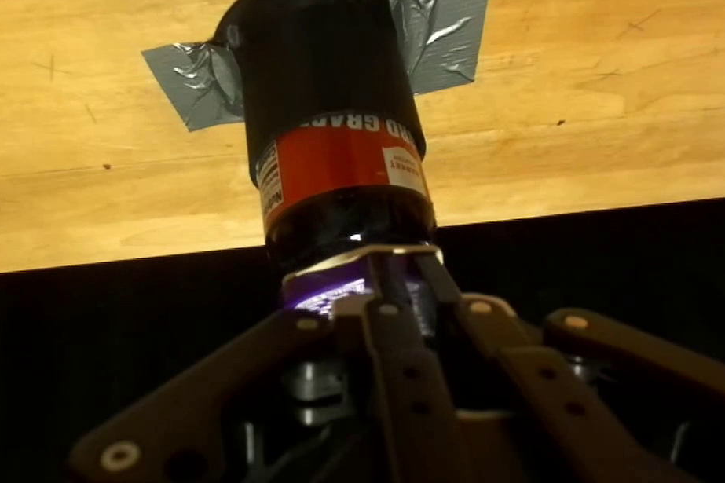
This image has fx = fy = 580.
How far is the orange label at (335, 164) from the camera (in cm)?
23.3
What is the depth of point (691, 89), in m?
0.362
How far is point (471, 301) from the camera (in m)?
0.131
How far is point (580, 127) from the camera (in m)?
0.388
